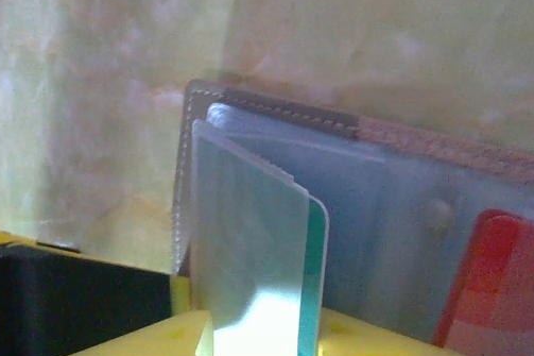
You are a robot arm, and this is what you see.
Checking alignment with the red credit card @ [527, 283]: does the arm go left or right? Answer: Right.
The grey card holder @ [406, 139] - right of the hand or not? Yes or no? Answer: Yes.
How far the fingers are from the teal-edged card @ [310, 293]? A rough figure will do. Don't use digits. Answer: Two centimetres.
